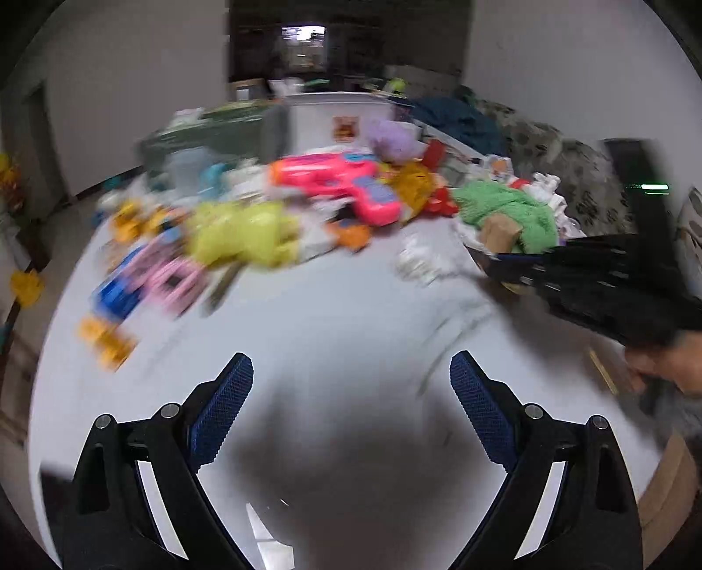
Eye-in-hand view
camera distance: the point at 135,392 less than the point at 354,238?
a. No
b. Yes
b
how far away is the point at 568,313 from the camera in this shot
a. 38 mm
b. 66 mm
c. 116 mm
d. 203 mm
c
Guess how far the point at 239,493 is from the lens.
a. 107 mm
b. 323 mm
c. 562 mm
d. 186 mm
a
Along the viewing direction, how far away is the point at 319,394?
a. 157 mm
b. 293 mm
c. 84 mm
a
Find the distance between the point at 135,392 and the point at 568,313.
a. 70 mm
b. 286 mm
c. 142 mm
b
Depth of the point at 239,291 from the viewer?
a. 210 mm
b. 123 mm
c. 72 mm
a
The point at 557,405 is how far from the camera?
a. 290 mm
b. 147 mm
c. 571 mm
b
